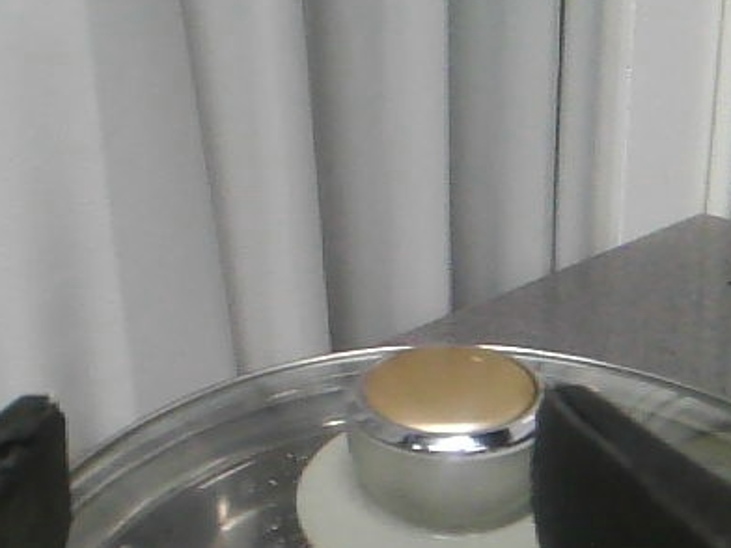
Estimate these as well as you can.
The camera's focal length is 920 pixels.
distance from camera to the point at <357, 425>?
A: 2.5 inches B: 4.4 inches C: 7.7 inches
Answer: C
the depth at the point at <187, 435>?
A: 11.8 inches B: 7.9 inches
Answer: A
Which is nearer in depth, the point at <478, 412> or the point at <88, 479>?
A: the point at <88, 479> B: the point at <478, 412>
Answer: B
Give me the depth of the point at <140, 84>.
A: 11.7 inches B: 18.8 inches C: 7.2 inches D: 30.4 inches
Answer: B
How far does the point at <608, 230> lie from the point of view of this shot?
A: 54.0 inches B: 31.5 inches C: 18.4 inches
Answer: B
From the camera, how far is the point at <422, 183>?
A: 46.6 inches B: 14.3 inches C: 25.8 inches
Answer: C
